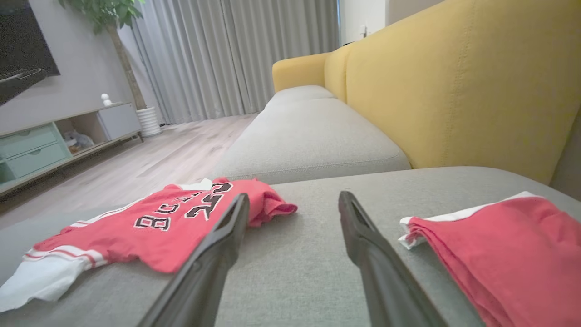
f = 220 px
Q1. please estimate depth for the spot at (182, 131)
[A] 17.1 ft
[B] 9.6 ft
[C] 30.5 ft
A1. B

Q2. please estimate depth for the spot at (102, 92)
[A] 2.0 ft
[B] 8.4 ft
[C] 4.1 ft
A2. B

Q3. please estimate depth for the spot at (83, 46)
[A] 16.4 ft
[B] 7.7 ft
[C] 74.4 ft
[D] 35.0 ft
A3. B

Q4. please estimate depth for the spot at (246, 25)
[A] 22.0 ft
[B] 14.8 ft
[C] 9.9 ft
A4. C

